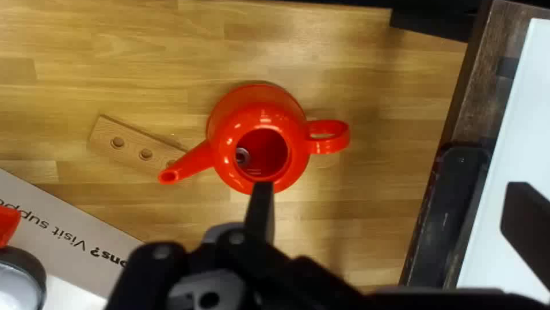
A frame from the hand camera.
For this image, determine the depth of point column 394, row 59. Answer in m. About 0.464 m.
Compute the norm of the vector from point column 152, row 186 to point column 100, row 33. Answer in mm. They're about 170 mm apart.
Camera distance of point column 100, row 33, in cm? Looks like 42.8 cm.
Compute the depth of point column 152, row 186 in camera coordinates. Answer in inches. Approximately 19.3 in.
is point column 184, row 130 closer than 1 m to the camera yes
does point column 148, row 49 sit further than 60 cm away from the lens no
